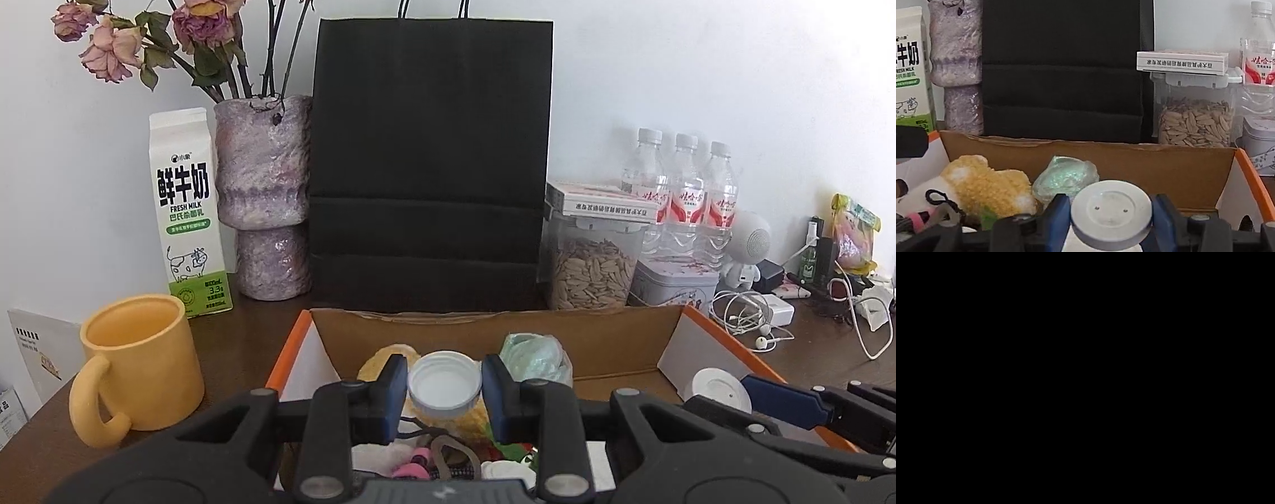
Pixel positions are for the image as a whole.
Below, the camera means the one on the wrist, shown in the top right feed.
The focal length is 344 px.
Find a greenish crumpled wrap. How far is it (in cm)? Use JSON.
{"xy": [1065, 174], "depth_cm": 29.6}
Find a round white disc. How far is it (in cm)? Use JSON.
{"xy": [1111, 219], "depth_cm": 12.8}
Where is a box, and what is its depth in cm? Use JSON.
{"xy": [1253, 181], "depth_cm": 24.2}
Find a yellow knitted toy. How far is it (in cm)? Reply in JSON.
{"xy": [987, 188], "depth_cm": 27.8}
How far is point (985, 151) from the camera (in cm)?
35.1
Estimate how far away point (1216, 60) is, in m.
0.35
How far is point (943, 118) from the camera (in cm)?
58.7
